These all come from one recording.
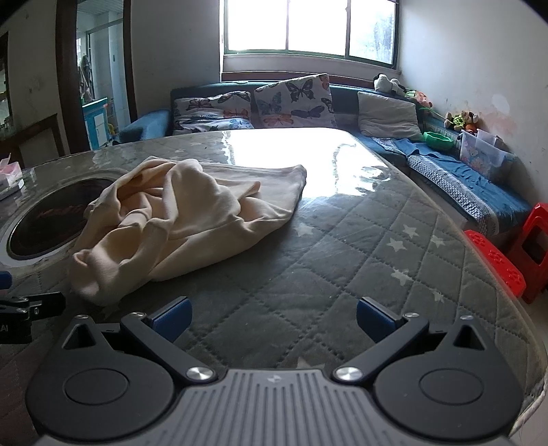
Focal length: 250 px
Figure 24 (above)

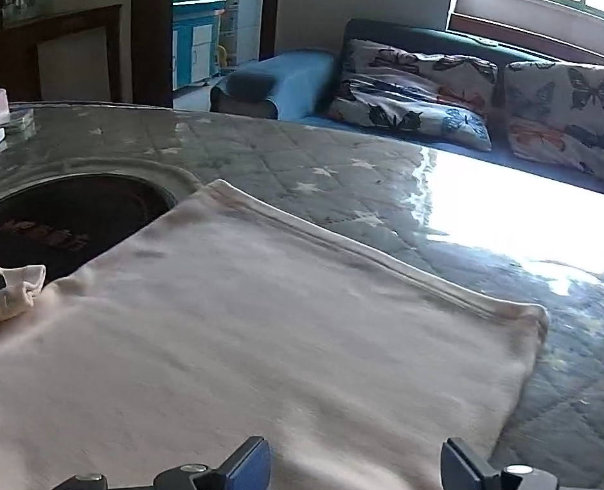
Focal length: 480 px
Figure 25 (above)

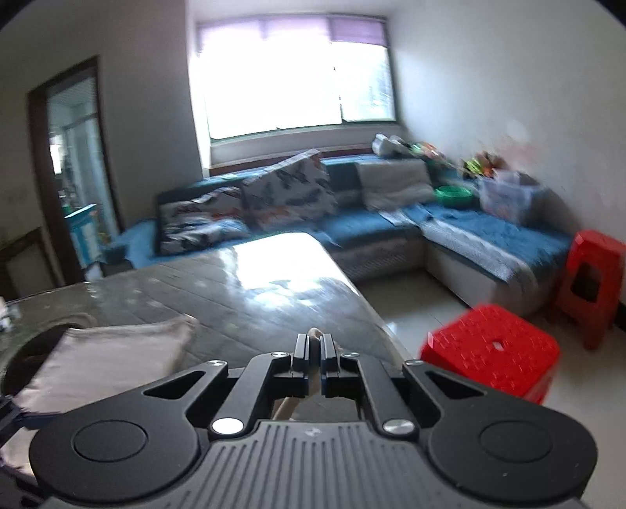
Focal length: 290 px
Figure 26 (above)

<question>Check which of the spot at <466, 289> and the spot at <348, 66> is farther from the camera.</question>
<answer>The spot at <348, 66>, I'd say.</answer>
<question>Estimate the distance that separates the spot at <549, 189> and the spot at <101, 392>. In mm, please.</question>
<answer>I get 2103 mm.</answer>
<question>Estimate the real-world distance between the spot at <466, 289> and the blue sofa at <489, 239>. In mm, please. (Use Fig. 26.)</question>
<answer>I get 286 mm.</answer>
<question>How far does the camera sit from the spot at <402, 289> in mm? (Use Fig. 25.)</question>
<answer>It's about 302 mm away.</answer>
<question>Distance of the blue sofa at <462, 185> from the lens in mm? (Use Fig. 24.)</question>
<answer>Roughly 1131 mm from the viewpoint.</answer>
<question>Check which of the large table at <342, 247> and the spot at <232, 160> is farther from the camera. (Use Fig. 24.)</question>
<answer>The spot at <232, 160> is further away.</answer>
